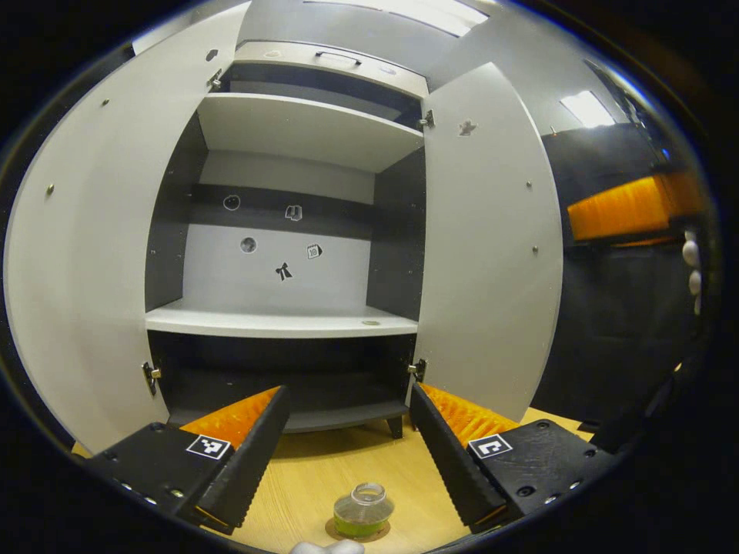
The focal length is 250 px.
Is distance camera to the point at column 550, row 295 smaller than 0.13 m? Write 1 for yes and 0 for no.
0
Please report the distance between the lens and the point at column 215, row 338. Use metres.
0.492
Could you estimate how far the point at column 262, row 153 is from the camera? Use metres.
0.516
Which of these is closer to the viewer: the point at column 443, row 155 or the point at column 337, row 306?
point at column 443, row 155
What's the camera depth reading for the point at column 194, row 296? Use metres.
0.480
